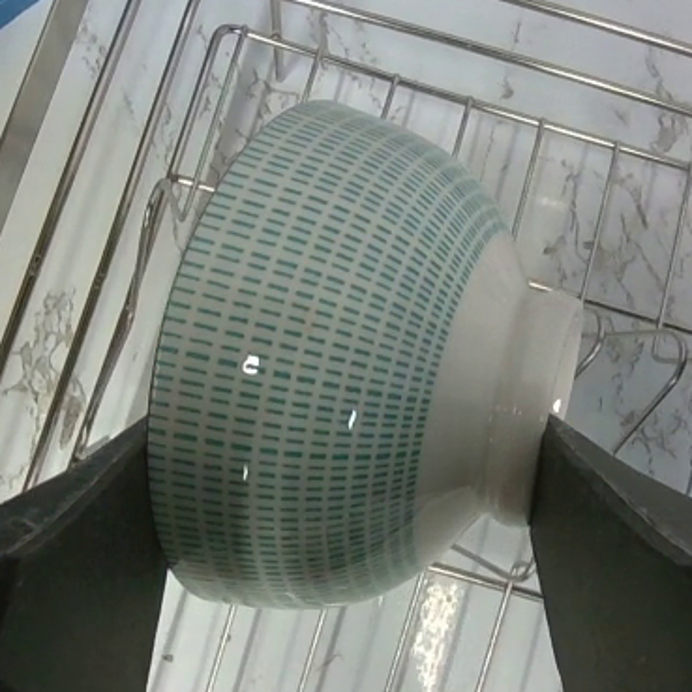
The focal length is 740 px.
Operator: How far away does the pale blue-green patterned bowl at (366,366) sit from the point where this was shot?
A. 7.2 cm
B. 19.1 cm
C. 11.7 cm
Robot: C
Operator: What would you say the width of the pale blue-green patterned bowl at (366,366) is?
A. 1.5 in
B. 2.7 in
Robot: B
